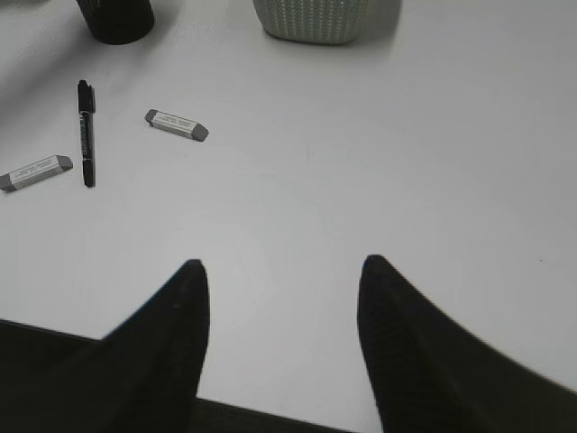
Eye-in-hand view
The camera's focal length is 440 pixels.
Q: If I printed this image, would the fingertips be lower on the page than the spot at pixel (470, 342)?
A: No.
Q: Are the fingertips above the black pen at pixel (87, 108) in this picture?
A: No.
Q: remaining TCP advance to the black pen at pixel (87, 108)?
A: The fingertips would draw even with the black pen at pixel (87, 108) after a forward move of 36.7 centimetres.
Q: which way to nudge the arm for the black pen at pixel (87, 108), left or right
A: The black pen at pixel (87, 108) is positioned to the gripper's left.
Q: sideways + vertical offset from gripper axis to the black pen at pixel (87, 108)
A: In the gripper frame, pointing the fingers straight at the black pen at pixel (87, 108) calls for a shift of 20.0 centimetres to the left and 3.2 centimetres down.
